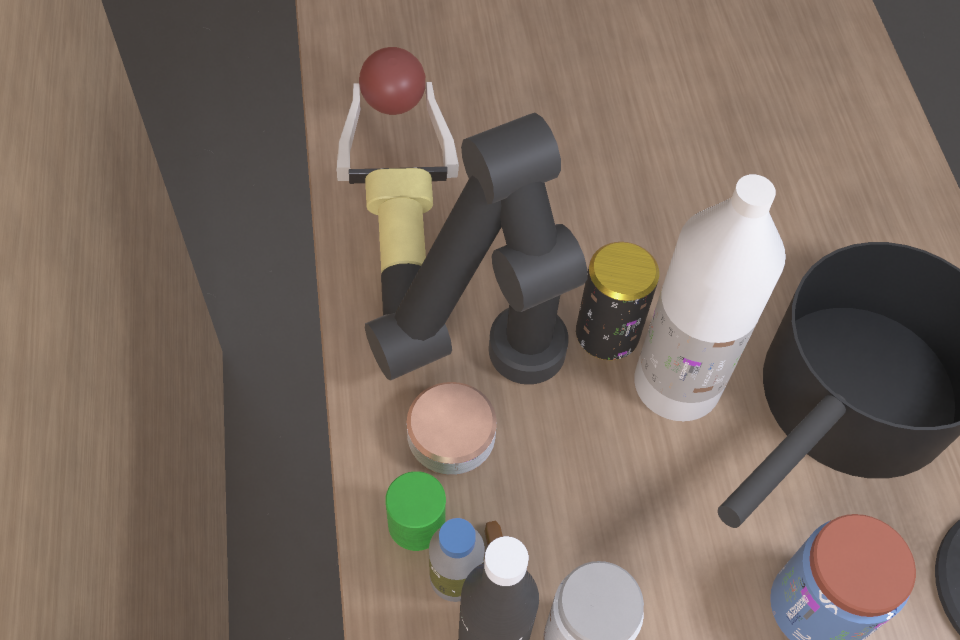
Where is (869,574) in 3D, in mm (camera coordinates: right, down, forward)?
(309, 202, 861)

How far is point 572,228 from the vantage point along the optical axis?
1183mm

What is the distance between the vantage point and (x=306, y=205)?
232.7cm

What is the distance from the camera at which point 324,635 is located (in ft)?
6.09

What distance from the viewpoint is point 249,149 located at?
2.40m

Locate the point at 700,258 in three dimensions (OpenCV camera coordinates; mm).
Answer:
(176, -49, 867)

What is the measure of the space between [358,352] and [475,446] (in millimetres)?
170

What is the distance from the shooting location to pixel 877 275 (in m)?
1.08

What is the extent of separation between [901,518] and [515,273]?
0.44 metres

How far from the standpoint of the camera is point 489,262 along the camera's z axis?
1.16m

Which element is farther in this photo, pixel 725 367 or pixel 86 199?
pixel 86 199

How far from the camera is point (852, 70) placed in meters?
1.32

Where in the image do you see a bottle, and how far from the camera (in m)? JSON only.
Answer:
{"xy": [710, 302], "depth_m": 0.885}

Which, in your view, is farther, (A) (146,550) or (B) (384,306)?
(A) (146,550)

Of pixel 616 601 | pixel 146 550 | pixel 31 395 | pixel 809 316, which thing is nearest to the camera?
pixel 616 601

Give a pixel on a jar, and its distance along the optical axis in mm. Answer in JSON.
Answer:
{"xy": [596, 605], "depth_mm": 845}

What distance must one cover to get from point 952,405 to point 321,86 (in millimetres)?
775

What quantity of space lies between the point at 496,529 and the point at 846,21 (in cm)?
81.2

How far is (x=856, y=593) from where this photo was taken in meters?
0.85
